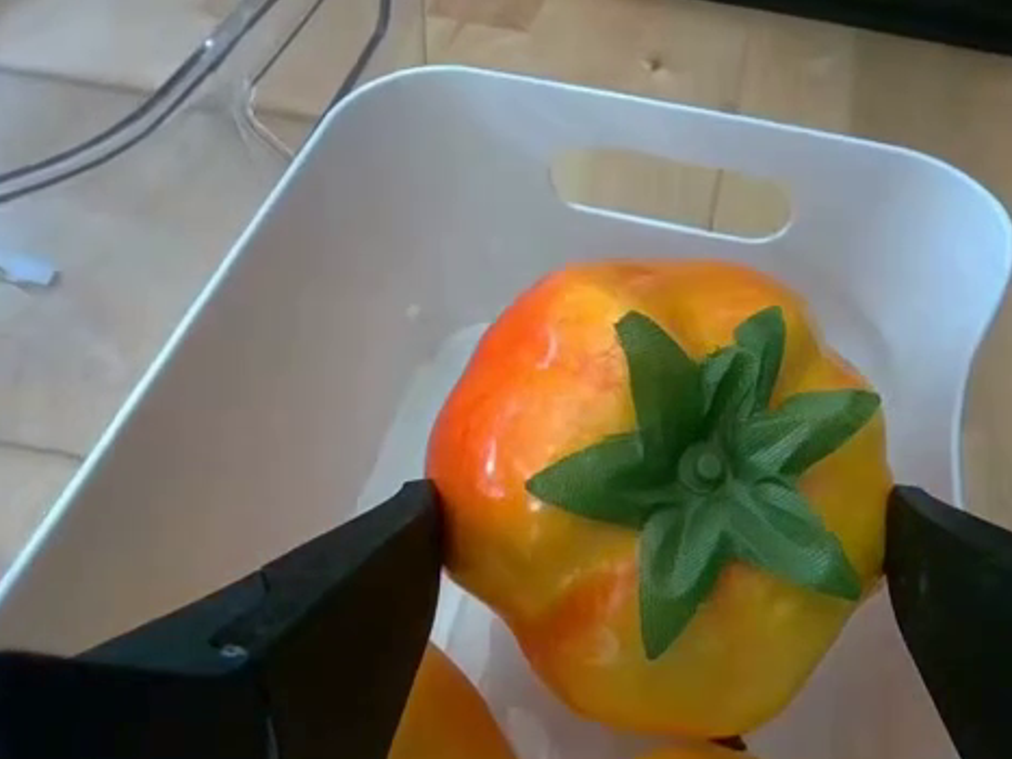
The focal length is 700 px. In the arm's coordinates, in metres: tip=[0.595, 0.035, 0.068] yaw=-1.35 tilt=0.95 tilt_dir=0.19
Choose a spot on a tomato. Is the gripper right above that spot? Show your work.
Tomato: at (659, 469)
Where the gripper would land: (671, 514)
Offset right in the picture ≈ -0.005 m
Offset up in the picture ≈ -0.003 m
Picture right, in the arm's axes = (cos(yaw), sin(yaw)) = (cos(-1.35), sin(-1.35)) = (0.219, -0.976)
Picture up, in the arm's axes = (-sin(yaw), cos(yaw)) = (0.976, 0.219)
Move = offset right * picture right + offset up * picture up = -0.005 * (0.219, -0.976) + (-0.003) * (0.976, 0.219) = (-0.004, 0.004) m
Target = tip + move = (0.595, 0.035) + (-0.004, 0.004) = (0.591, 0.039) m
Length of the move = sqrt((-0.004)^2 + 0.004^2) = 0.006 m
Lined up (within 0.02 m)? 0.006 < 0.02, so yes
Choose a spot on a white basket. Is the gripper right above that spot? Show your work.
White basket: at (414, 222)
Where the gripper would land: (671, 514)
Offset right in the picture ≈ -0.056 m
Offset up in the picture ≈ 0.081 m
Picture right, in the arm's axes = (cos(yaw), sin(yaw)) = (cos(-1.35), sin(-1.35)) = (0.219, -0.976)
Picture up, in the arm's axes = (-sin(yaw), cos(yaw)) = (0.976, 0.219)
Move = offset right * picture right + offset up * picture up = -0.056 * (0.219, -0.976) + 0.081 * (0.976, 0.219) = (0.067, 0.072) m
Target = tip + move = (0.595, 0.035) + (0.067, 0.072) = (0.662, 0.107) m
Length of the move = sqrt(0.067^2 + 0.072^2) = 0.098 m
Lined up (within 0.02 m)? 0.098 >= 0.02, so no
